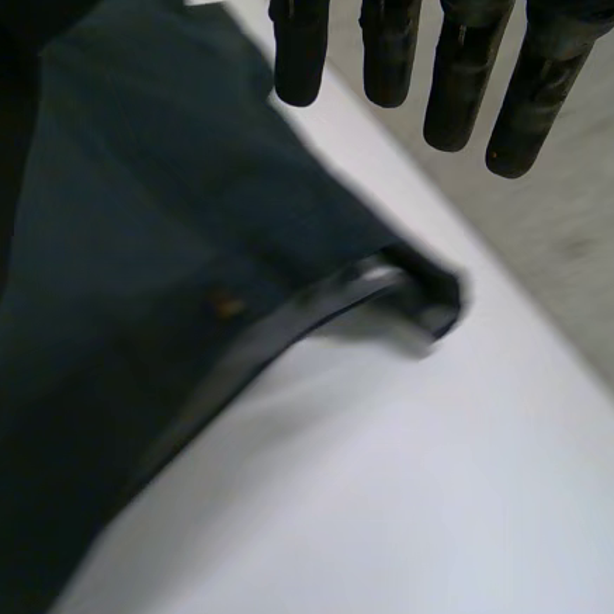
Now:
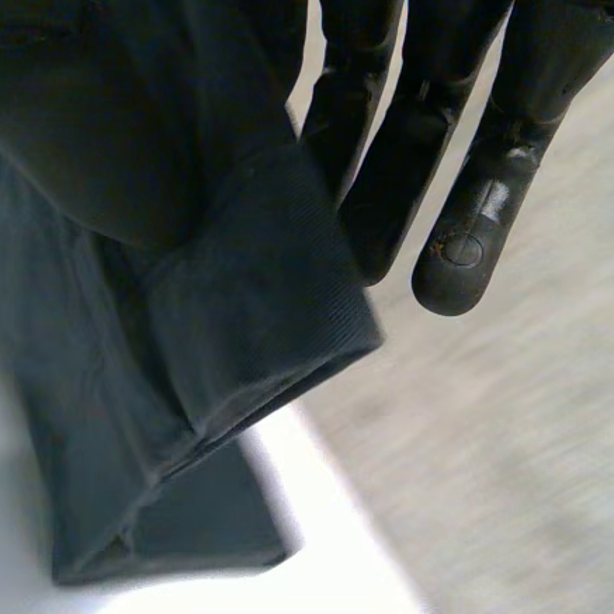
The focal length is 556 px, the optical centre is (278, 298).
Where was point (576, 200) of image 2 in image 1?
out of view
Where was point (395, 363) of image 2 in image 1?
[598, 196]
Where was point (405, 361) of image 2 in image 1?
[609, 193]
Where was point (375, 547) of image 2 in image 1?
[588, 375]
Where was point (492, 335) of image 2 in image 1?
out of view
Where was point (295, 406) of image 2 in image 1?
[494, 254]
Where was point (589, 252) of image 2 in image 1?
out of view
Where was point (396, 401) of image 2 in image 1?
[602, 234]
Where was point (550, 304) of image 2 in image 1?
out of view
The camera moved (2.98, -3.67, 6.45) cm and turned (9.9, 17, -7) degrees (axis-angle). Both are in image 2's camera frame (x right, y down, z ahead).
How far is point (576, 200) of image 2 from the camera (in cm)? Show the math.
In image 1: out of view, so can't triangulate
Estimated depth ≈ 51.8 cm
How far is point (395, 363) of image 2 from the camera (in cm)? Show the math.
In image 1: (598, 196)
Lens distortion: small
Corrected for the turn = (598, 196) rotated by (-9.9, -17, 7) degrees = (407, 325)
Parallax in y = 325 − 363 = -38 px
Pixels from centre = 325 − 298 = 27 px
Depth = (focal length × move down − pixels from centre × move ahead) ÷ parallax = (556 × (-3.67) − 27 × 6.45) ÷ (-38) = (-2040.52 − 174.15) ÷ (-38) = -2214.67 ÷ (-38) = 58.3 cm
